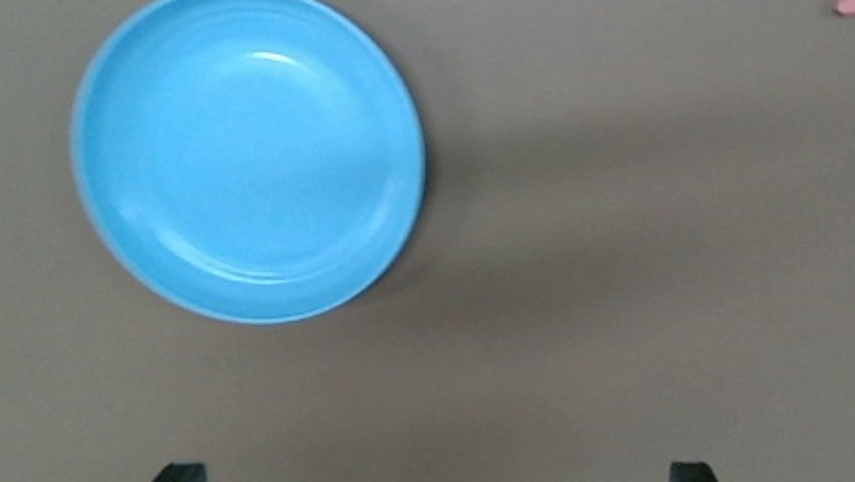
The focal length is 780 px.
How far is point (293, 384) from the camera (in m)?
0.502
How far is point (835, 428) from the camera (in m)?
0.510
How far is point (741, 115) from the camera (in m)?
0.462
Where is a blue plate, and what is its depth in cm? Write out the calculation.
Position in the image: (249, 150)
Edges: (73, 153), (424, 153)
Size in pixels = 424 − 73 = 351 px
Physical size ≈ 19.8 cm
Distance = focal length × physical size ÷ size in pixels = 780 × 19.8 ÷ 351 = 44.0 cm
